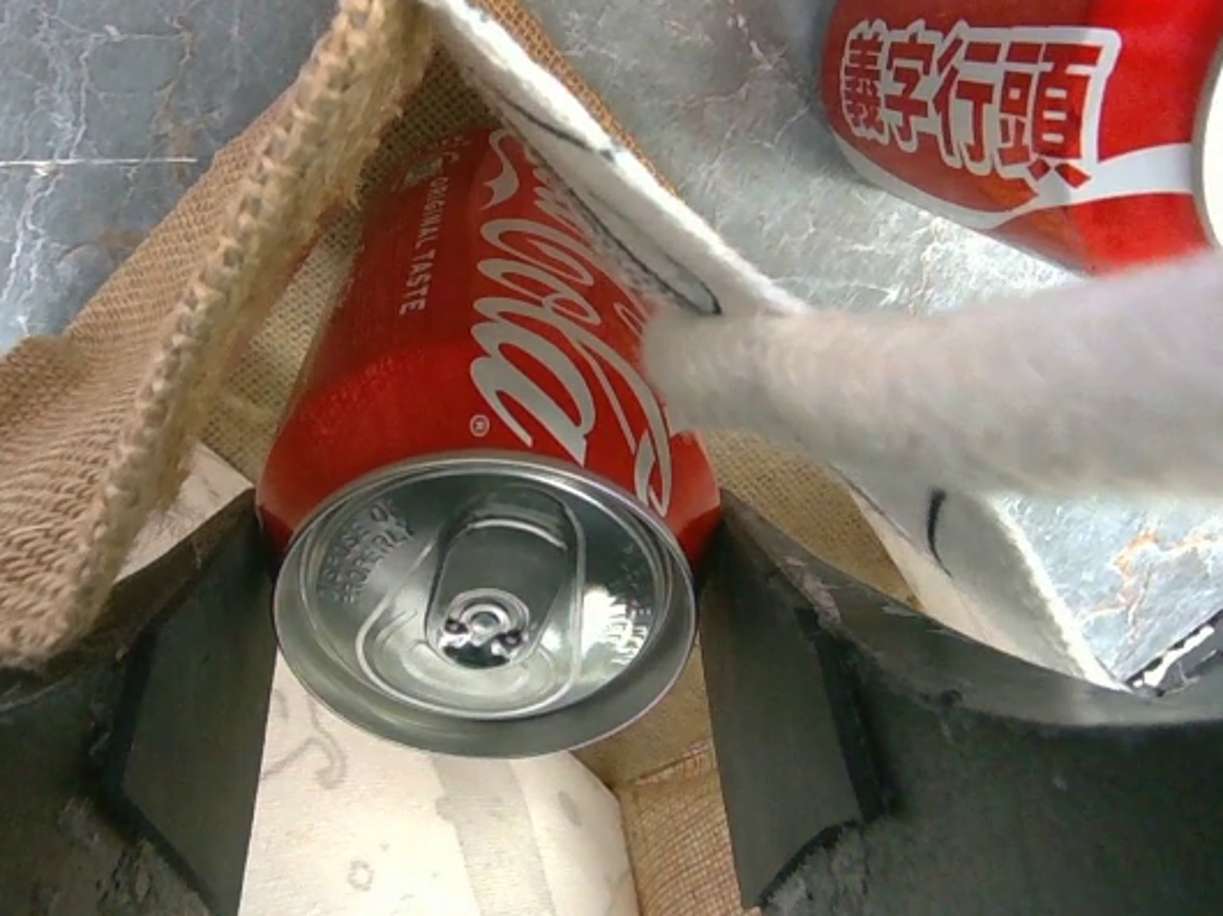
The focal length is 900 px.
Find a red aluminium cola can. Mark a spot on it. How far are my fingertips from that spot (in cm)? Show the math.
Where the fingertips would meet: at (491, 505), depth ≈ 14.9 cm
Red aluminium cola can: at (483, 494), depth ≈ 10.8 cm
Ahead = object depth − fingertip depth = 10.8 − 14.9 = -4.1 cm
Right of the fingertips ≈ 0.0 cm
Down from the fingertips ≈ -0.6 cm
Distance = √(ahead² + right² + down²) = √((-4.1)² + 0.0² + (-0.6)²) = 4.1 cm
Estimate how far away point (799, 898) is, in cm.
9.4
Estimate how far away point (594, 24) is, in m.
0.199
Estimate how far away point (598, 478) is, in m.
0.107
